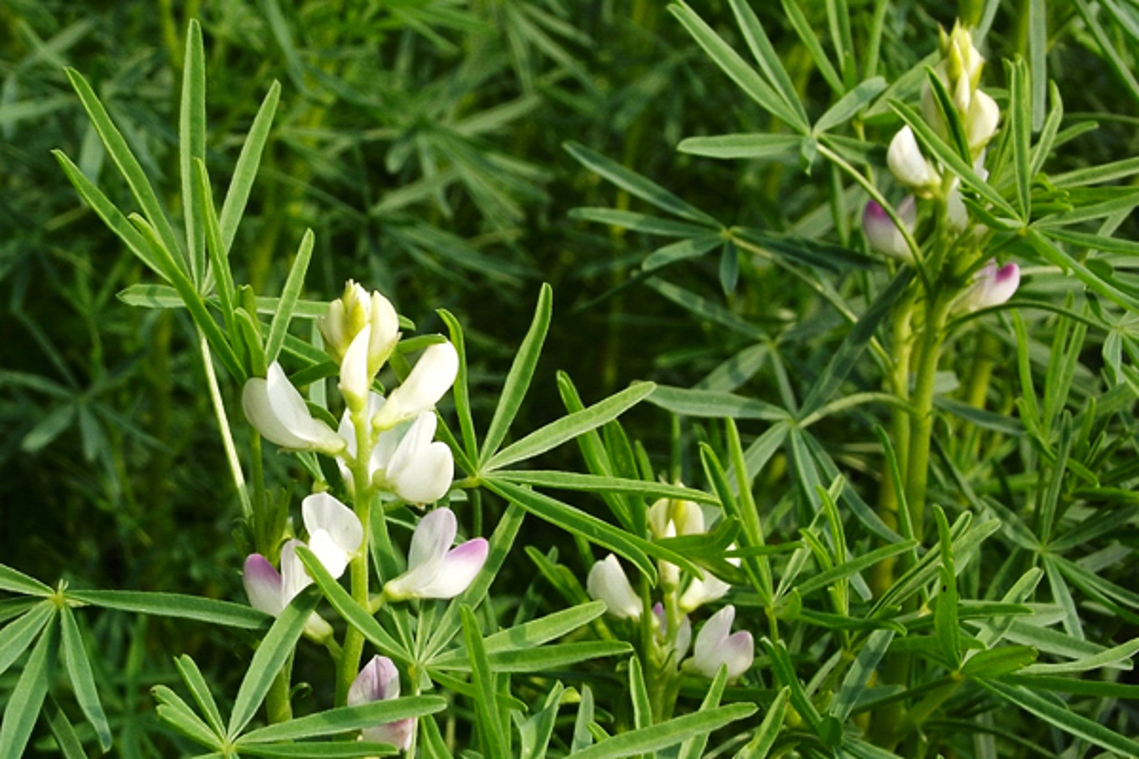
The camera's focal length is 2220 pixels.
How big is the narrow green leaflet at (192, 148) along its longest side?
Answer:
4.4 cm
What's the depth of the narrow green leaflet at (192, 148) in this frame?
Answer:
36.0 cm
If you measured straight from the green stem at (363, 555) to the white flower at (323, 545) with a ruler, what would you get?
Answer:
0.9 cm
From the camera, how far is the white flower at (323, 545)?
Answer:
32.6 cm
